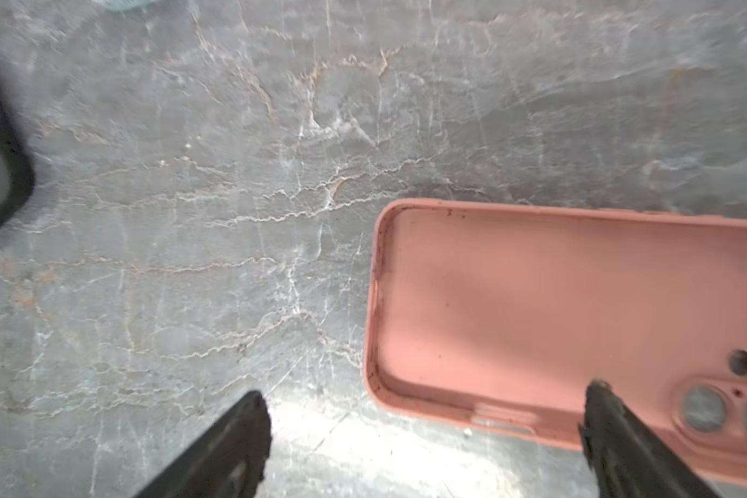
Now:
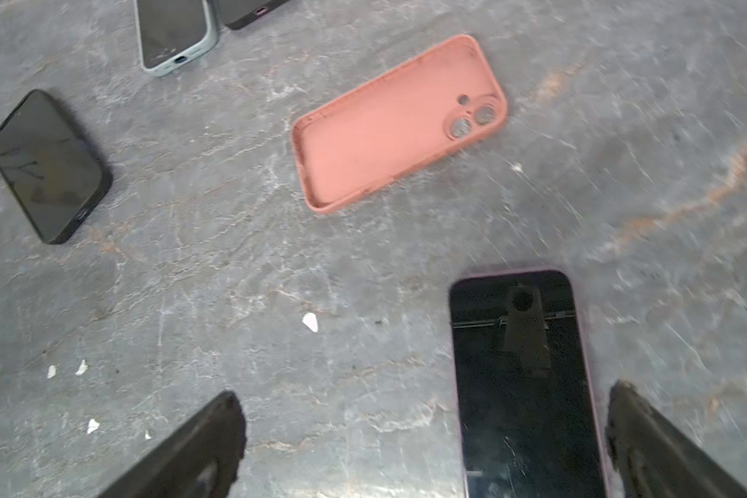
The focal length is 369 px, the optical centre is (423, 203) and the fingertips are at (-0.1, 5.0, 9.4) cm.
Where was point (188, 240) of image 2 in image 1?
[144, 344]
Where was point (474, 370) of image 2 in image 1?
out of view
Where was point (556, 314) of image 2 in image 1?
out of view
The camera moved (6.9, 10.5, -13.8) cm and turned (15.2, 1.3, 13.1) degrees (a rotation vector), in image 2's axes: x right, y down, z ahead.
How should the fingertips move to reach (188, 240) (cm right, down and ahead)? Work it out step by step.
Match in image 1: (144, 344)
Lens distortion: small
With the camera's turn undone = (144, 344) rotated by (-15.2, -1.3, -13.1) degrees = (137, 555)
Shift in y = 555 - 240 = 315 px
Pixels from centre = 555 - 203 = 352 px
Depth = (focal length · move down - pixels from centre · move ahead) / shift = (369 · 10.5 - 352 · (-13.8)) / 315 = (3874.5 - (-4857.6)) / 315 = 8732.1 / 315 = 27.7 cm
Right of the camera ≈ -17.8 cm
Down from the camera ≈ 2.7 cm
From the fingertips = (right, down, depth) - fingertips = (-17.8, 2.7, 27.7) - (-0.1, 5.0, 9.4) = (-17.7, -2.3, 18.3) cm
Between the fingers? no
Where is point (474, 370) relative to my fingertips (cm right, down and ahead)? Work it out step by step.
Match in image 1: out of view, so can't triangulate
Depth ≈ 20.2 cm
Right of the camera ≈ 2.8 cm
Down from the camera ≈ 8.6 cm
From the fingertips = (right, down, depth) - fingertips = (2.8, 8.6, 20.2) - (-0.1, 5.0, 9.4) = (2.9, 3.6, 10.8) cm
Between the fingers? no
